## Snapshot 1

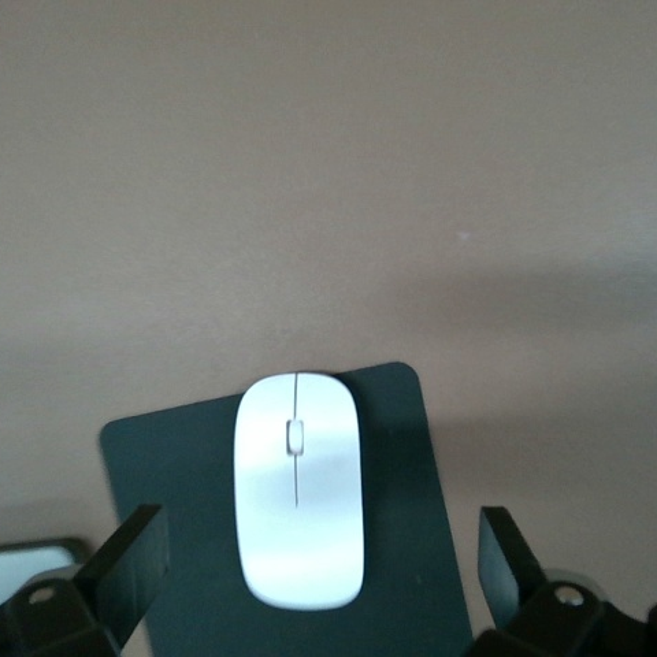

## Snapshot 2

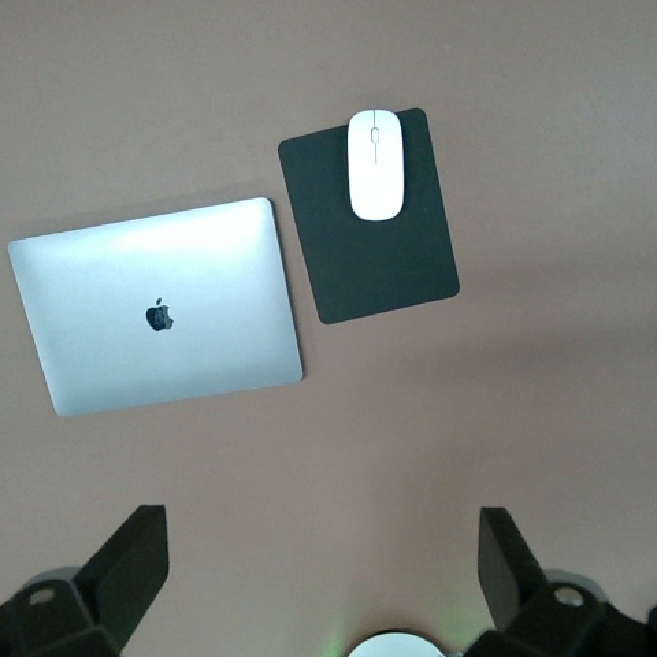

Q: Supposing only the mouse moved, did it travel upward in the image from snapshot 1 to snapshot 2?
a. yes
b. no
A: a.
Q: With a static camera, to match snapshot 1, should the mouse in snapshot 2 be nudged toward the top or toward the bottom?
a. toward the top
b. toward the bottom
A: b.
